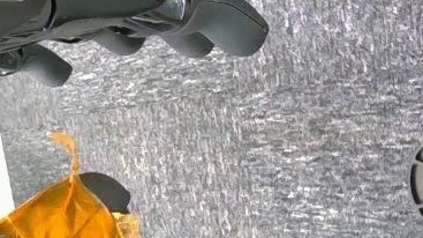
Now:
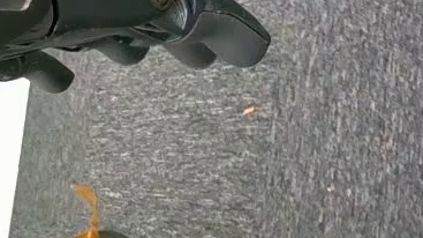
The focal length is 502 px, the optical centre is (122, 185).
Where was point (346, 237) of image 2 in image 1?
[314, 32]
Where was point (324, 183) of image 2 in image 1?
out of view
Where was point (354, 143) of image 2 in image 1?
out of view
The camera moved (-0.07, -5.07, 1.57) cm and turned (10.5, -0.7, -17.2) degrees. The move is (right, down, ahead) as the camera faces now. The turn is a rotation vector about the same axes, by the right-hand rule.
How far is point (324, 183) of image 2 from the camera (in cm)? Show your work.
In image 1: out of view, so can't triangulate
Depth by eye ≈ 53.4 cm
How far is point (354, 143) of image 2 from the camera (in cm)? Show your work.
In image 1: out of view, so can't triangulate
Depth by eye ≈ 51.0 cm
